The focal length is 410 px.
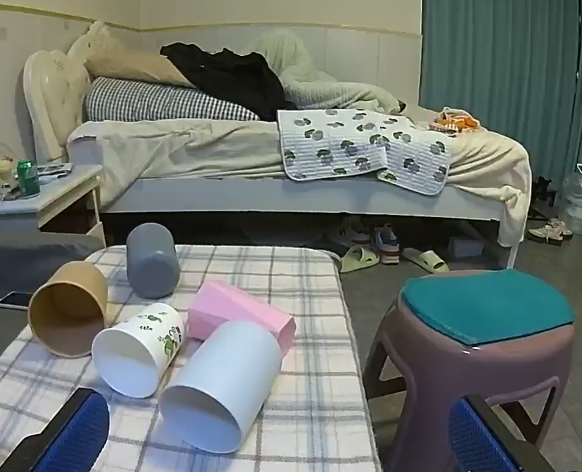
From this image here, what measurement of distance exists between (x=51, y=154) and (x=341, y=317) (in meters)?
1.502

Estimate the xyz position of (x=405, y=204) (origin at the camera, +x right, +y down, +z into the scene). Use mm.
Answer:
(452, -131, 1570)

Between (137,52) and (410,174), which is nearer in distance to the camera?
(410,174)

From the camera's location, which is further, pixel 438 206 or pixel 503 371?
pixel 438 206

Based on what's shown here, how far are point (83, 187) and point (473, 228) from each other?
1.846m

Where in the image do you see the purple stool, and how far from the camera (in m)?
(478,360), 0.483 m

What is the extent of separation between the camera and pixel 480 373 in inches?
19.06

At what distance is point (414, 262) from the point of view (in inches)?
69.01

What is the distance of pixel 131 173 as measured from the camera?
4.922 ft

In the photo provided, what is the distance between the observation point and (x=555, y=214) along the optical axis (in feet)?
8.159

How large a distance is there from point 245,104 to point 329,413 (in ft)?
4.882

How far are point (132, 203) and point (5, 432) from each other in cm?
136.9

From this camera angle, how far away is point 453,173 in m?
1.516

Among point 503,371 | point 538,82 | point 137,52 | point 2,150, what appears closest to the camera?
point 503,371

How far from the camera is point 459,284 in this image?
2.090 feet

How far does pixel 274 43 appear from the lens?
6.531 feet

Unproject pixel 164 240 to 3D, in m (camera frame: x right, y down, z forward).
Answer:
(-0.168, 0.004, 0.521)

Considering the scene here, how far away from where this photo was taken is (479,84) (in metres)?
2.849
